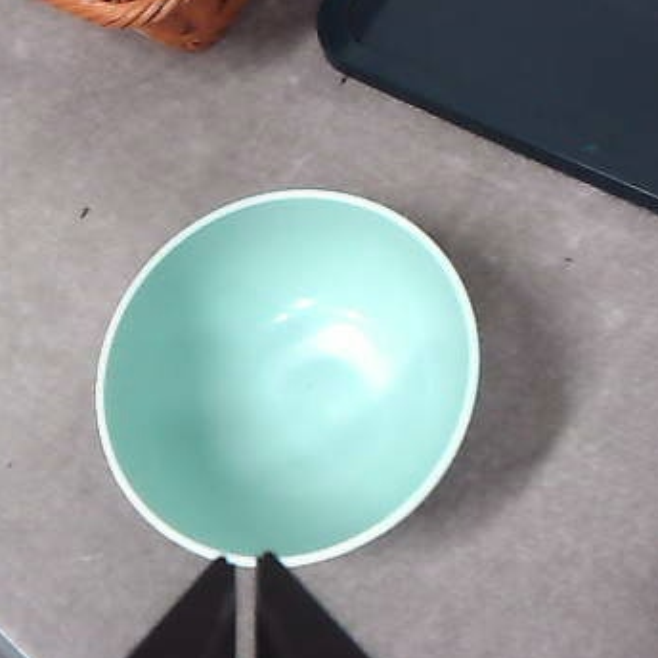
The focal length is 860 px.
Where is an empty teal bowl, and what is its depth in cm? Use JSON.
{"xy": [287, 370], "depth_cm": 31.5}
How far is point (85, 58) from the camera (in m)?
0.401
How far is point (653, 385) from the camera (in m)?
0.276
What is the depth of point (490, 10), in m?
0.334
